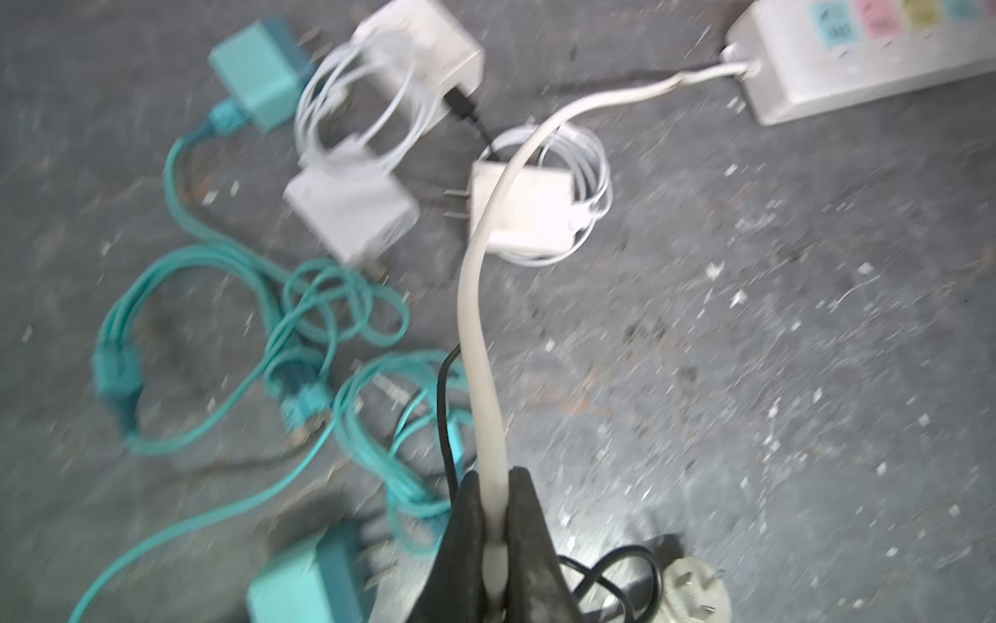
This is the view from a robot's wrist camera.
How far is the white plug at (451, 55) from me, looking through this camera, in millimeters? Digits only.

211

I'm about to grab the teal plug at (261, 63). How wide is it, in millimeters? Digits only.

46

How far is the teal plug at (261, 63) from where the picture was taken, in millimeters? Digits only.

199

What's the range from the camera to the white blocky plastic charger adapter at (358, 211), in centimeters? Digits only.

19.1

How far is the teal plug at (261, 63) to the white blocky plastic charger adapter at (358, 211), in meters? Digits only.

0.100

